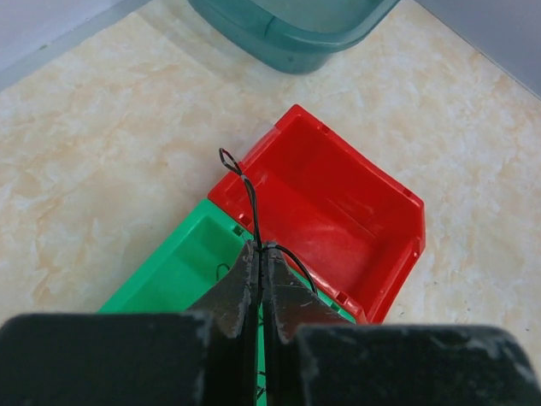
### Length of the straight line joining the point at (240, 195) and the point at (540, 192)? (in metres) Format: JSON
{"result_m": 0.395}

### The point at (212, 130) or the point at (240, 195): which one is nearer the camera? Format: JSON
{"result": "point at (240, 195)"}

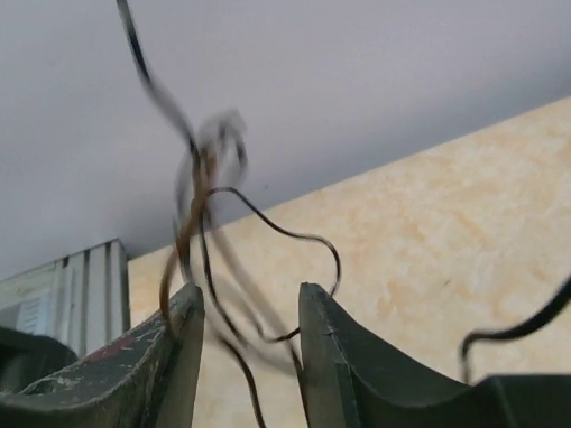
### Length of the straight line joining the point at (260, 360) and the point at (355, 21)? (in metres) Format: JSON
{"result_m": 0.394}

